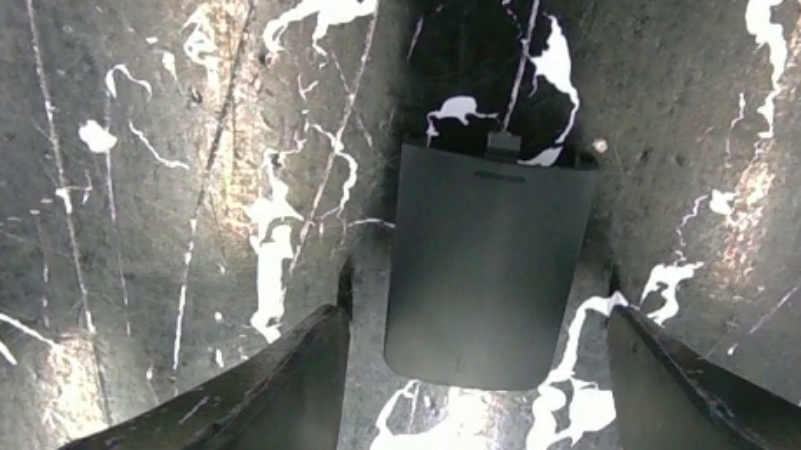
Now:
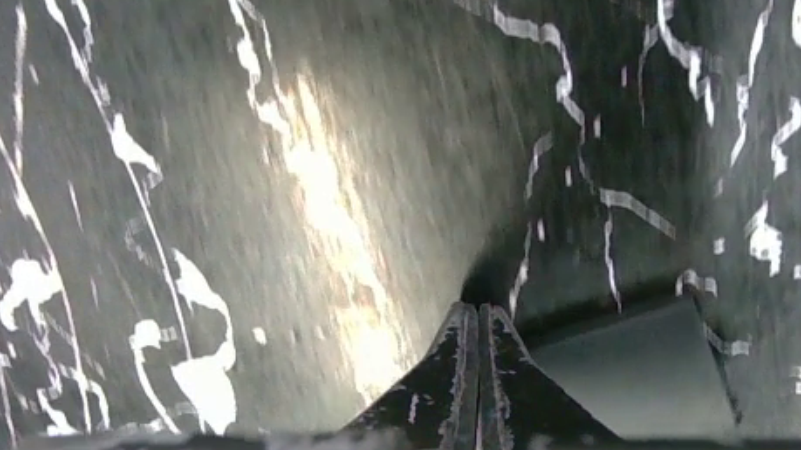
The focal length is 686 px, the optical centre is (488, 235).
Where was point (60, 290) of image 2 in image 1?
[369, 22]
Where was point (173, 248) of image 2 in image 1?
[551, 15]
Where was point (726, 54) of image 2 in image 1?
out of view
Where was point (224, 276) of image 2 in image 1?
[597, 65]
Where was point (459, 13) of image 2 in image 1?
out of view
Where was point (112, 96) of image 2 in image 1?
out of view
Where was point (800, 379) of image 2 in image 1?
out of view
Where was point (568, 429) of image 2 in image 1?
on the gripper
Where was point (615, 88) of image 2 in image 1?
out of view
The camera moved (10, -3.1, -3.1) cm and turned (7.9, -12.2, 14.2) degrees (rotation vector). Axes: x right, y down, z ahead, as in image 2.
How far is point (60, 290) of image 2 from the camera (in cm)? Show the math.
Same point in image 1: (369, 22)
Lens distortion: small
Corrected for the turn = (369, 22) rotated by (-7.9, 12.2, -14.2) degrees = (482, 141)
Parallax in x = 482 − 60 = 422 px
Pixels from centre = 482 − 488 = -6 px
Depth = (focal length × move right − pixels from centre × move ahead) ÷ parallax = (686 × 10 − (-6) × (-3.1)) ÷ 422 = (6860 − 18.6) ÷ 422 = 6841.4 ÷ 422 = 16.2 cm
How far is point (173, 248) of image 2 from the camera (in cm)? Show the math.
Same point in image 1: (551, 15)
Lens distortion: small
Corrected for the turn = (551, 15) rotated by (-7.9, 12.2, -14.2) degrees = (652, 83)
Parallax in x = 652 − 173 = 479 px
Pixels from centre = 652 − 488 = 164 px
Depth = (focal length × move right − pixels from centre × move ahead) ÷ parallax = (686 × 10 − 164 × (-3.1)) ÷ 479 = (6860 − (-508.4)) ÷ 479 = 7368.4 ÷ 479 = 15.4 cm
